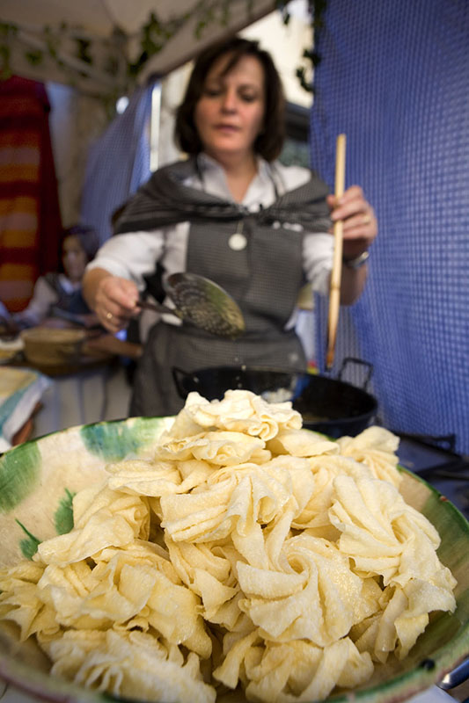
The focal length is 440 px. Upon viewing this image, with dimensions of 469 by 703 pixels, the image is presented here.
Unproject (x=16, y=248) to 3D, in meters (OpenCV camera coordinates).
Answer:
(-1.65, -0.78, 3.34)

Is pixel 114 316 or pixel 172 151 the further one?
pixel 172 151

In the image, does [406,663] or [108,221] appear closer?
[406,663]

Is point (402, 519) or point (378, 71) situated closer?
point (402, 519)

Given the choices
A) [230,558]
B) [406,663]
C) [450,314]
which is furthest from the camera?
[450,314]

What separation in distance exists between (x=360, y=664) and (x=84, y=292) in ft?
3.62

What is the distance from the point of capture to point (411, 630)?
297 mm

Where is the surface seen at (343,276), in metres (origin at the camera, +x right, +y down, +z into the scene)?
(0.31, -0.22, 1.26)

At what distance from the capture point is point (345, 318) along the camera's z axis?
5.74 ft

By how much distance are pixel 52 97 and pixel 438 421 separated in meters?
3.71

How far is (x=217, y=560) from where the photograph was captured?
345 mm

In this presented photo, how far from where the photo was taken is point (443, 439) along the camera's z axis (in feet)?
3.10

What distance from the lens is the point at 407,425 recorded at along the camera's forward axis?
56.2 inches

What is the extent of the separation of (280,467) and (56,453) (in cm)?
24

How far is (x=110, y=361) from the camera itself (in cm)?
171

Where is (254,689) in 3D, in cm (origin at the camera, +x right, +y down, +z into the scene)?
(1, 21, 27)

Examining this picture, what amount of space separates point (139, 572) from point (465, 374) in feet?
3.68

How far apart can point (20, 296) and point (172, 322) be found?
2.69 meters

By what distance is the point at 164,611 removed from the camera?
30 cm

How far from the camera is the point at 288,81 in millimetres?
3957

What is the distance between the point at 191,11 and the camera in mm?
2115

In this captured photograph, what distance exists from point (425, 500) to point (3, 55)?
3062 millimetres

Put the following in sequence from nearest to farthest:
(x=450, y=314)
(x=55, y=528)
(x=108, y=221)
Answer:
(x=55, y=528), (x=450, y=314), (x=108, y=221)
